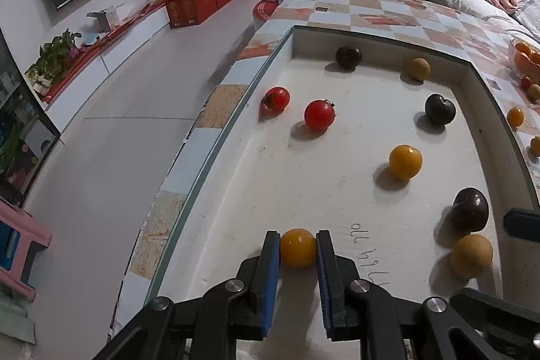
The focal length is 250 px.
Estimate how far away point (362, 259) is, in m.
0.126
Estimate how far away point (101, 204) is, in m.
0.789
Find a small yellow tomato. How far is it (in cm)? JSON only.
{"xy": [298, 248], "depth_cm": 11.3}
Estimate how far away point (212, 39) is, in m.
1.527
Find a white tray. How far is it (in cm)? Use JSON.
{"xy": [280, 189], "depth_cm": 15.4}
